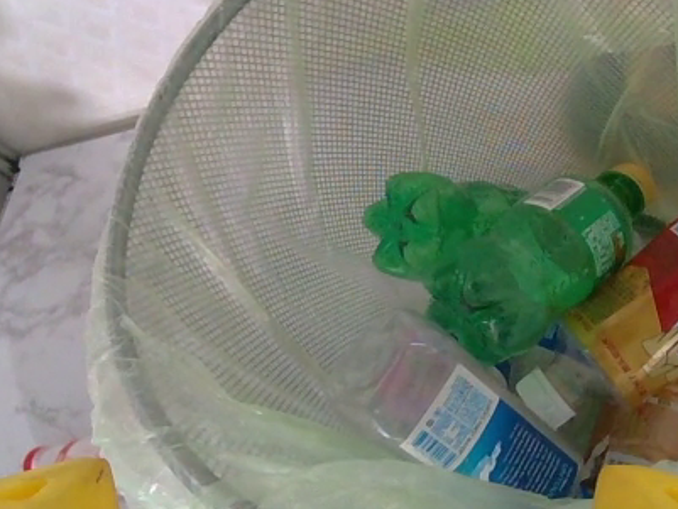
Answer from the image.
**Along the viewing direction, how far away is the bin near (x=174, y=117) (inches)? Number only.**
11.0

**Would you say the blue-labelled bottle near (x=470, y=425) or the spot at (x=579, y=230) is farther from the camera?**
spot at (x=579, y=230)

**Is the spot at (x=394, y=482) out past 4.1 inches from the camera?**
yes

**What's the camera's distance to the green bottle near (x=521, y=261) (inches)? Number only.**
12.5

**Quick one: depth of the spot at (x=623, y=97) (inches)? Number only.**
13.4

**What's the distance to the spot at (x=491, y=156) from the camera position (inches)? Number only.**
15.6

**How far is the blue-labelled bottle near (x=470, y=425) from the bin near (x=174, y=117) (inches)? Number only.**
7.0

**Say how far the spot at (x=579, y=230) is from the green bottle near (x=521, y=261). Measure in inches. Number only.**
1.4

